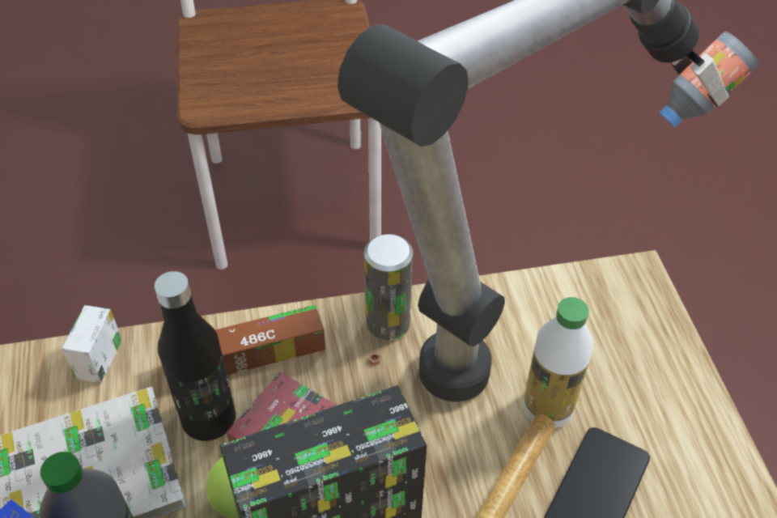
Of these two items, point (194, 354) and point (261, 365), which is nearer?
point (194, 354)

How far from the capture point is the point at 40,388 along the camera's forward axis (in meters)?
1.017

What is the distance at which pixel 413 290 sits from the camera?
3.650ft

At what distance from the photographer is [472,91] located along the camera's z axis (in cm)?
264.6

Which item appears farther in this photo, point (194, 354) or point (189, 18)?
point (189, 18)

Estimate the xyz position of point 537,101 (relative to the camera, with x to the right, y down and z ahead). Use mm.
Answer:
(433, -457, 2618)

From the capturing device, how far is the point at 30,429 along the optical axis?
0.962m

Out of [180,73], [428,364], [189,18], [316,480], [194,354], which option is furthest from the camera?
[189,18]

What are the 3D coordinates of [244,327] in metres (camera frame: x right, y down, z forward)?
(-0.163, 0.078, 1.024)

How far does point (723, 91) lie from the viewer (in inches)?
46.35

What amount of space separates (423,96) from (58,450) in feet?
1.963

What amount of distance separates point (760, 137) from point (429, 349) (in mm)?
1857

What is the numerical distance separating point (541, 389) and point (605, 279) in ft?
0.795

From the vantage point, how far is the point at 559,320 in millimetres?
873

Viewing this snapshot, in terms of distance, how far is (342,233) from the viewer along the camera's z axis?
7.466ft

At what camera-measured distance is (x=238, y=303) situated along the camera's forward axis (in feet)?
6.983

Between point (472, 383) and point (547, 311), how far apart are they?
0.538 ft
